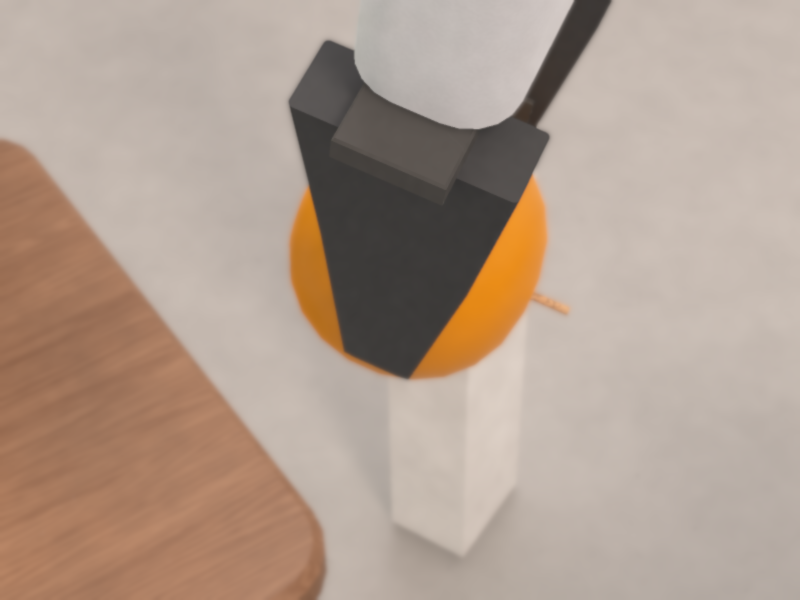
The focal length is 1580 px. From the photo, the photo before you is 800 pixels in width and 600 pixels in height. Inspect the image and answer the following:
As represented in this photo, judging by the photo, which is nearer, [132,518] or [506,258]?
[506,258]

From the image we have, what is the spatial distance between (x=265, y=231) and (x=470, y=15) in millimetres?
1370

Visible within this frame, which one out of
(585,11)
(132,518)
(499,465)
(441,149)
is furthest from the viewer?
(499,465)

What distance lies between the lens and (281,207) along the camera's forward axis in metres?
1.631

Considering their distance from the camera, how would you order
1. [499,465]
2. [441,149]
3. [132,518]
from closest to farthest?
[441,149] < [132,518] < [499,465]

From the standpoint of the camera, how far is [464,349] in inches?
15.10

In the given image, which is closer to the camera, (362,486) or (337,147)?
(337,147)

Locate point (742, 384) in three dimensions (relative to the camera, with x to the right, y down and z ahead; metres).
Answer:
(0.317, 0.078, 1.458)

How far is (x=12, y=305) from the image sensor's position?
90.4cm

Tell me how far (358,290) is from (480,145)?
0.076m

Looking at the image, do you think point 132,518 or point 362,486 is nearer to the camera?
point 132,518

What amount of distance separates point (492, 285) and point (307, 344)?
1.130 metres

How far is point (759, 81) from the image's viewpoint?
176.3 cm

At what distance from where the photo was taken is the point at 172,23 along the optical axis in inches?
72.88

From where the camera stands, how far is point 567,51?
1.226 ft

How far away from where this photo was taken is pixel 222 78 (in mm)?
1779

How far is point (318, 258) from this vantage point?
37.9cm

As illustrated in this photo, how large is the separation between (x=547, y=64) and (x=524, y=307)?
6.0 centimetres

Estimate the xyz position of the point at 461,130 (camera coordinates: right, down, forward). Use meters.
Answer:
(0.011, -0.029, 0.271)

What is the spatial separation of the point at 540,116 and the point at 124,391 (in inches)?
19.90

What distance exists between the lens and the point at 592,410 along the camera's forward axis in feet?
4.720

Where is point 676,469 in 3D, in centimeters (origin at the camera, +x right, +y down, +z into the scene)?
(24.4, 15.0, 139.1)

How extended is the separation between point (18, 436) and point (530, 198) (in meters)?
0.519
